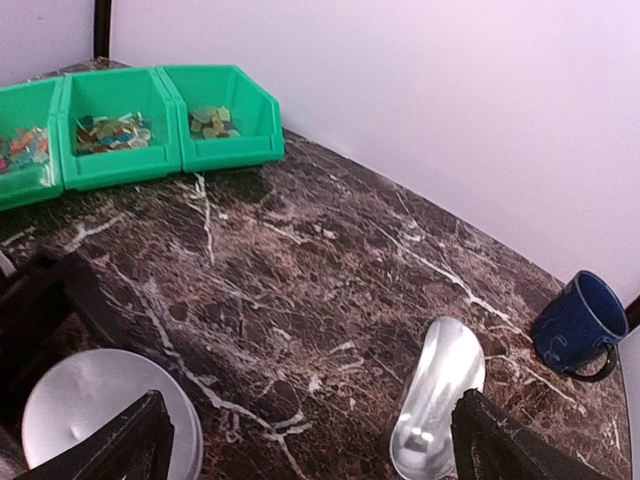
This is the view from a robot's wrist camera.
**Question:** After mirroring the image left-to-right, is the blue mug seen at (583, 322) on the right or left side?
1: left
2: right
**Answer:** 1

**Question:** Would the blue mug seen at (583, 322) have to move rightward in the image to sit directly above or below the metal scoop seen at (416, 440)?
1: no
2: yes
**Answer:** 1

